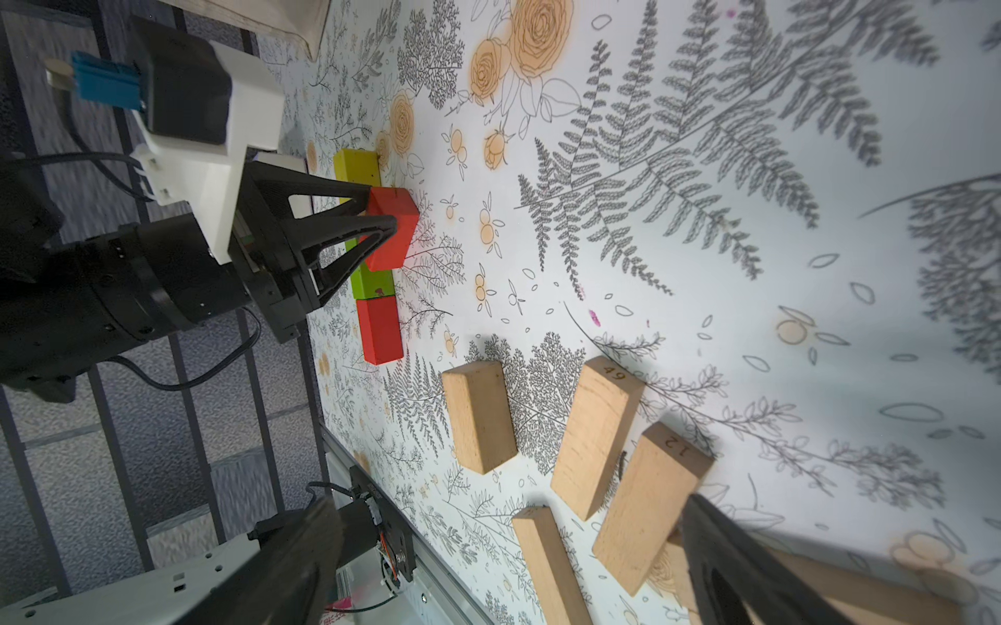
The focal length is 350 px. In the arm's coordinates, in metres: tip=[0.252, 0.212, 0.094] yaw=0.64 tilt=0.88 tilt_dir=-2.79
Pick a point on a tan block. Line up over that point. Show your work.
Tan block: at (610, 389)
Spot straight below the gripper: (660, 409)
Error right in the picture ≈ -0.015 m
Error up in the picture ≈ 0.008 m
Picture right, in the arm's axes = (cos(yaw), sin(yaw)) = (cos(0.64), sin(0.64)) = (0.802, 0.597)
Picture up, in the arm's axes = (-sin(yaw), cos(yaw)) = (-0.597, 0.802)
Move = error right * picture right + error up * picture up = -0.015 * (0.802, 0.597) + 0.008 * (-0.597, 0.802) = (-0.017, -0.003) m
New position = tip + move = (0.252, 0.212) + (-0.017, -0.003) = (0.235, 0.209) m
Distance to move = sqrt((-0.017)^2 + (-0.003)^2) = 0.017 m
Lined up to begin with (within 0.02 m)? 0.017 < 0.02, so yes
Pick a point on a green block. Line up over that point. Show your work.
Green block: at (370, 283)
Spot straight below the gripper: (660, 409)
Error right in the picture ≈ -0.259 m
Error up in the picture ≈ 0.021 m
Picture right, in the arm's axes = (cos(yaw), sin(yaw)) = (cos(0.64), sin(0.64)) = (0.802, 0.597)
Picture up, in the arm's axes = (-sin(yaw), cos(yaw)) = (-0.597, 0.802)
Move = error right * picture right + error up * picture up = -0.259 * (0.802, 0.597) + 0.021 * (-0.597, 0.802) = (-0.220, -0.138) m
New position = tip + move = (0.252, 0.212) + (-0.220, -0.138) = (0.032, 0.074) m
Distance to move = sqrt((-0.220)^2 + (-0.138)^2) = 0.260 m
Lined up to begin with (within 0.02 m)? 0.260 >= 0.02, so no
